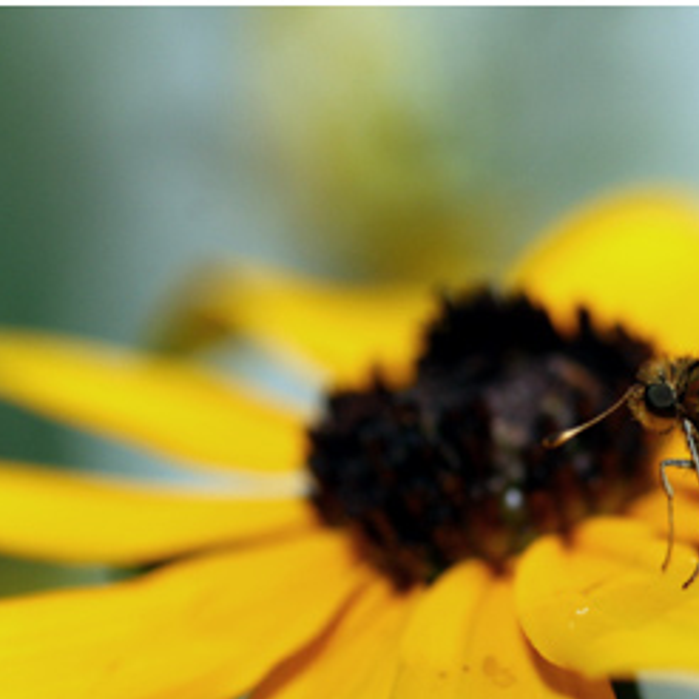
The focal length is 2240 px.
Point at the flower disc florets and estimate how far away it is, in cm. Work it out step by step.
Position in the image: (481, 441)
Endpoints: (319, 512), (649, 353)
Apparent size = √((649 − 319)² + (512 − 353)²) = 366 px
Real size ≈ 1.8 cm
Distance from the camera = focal length × real size / apparent size = 2240 × 1.8 / 366 = 11.0 cm
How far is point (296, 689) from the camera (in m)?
0.10
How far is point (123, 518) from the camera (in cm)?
12.1
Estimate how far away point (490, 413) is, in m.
0.11
